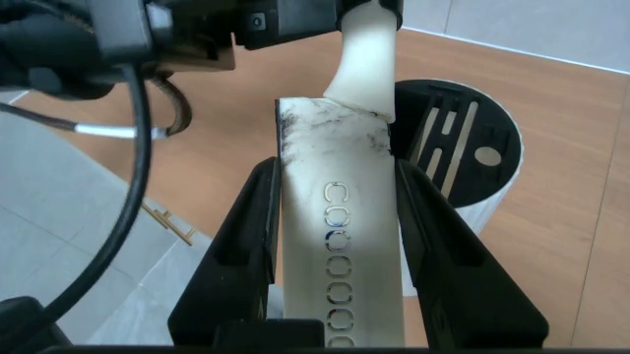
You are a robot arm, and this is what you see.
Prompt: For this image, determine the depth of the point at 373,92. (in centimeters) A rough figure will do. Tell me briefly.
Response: From the viewpoint of this photo, the point at 373,92 is 14cm away.

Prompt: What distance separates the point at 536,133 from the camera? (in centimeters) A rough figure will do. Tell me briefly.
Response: From the lens, the point at 536,133 is about 51cm away.

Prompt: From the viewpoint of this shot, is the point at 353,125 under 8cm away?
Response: no

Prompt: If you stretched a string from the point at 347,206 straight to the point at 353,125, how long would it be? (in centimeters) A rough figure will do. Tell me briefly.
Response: The vector from the point at 347,206 to the point at 353,125 has a length of 3cm.

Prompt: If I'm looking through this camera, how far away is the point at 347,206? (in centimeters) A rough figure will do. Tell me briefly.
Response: The depth of the point at 347,206 is 13cm.

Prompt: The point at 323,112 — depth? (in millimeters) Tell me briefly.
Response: The point at 323,112 lies at roughly 136mm from the camera.

